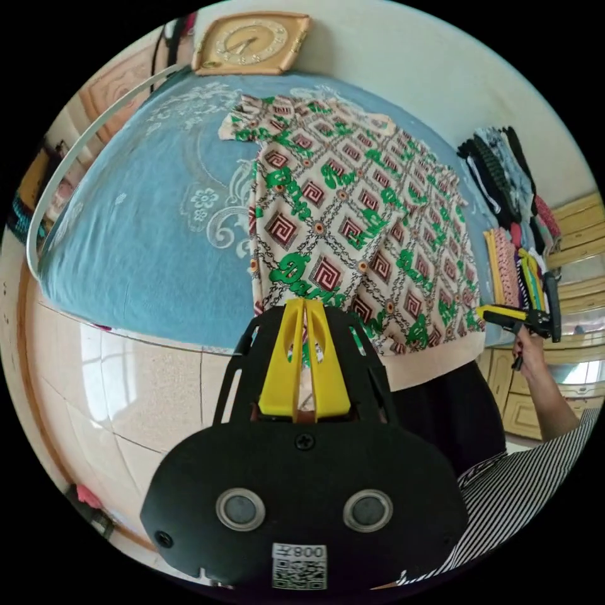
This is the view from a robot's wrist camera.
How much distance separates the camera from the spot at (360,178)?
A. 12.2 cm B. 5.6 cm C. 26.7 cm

C

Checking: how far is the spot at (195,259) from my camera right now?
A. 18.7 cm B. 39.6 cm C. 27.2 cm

A

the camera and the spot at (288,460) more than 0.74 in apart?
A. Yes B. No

A

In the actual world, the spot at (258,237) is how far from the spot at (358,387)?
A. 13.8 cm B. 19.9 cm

B

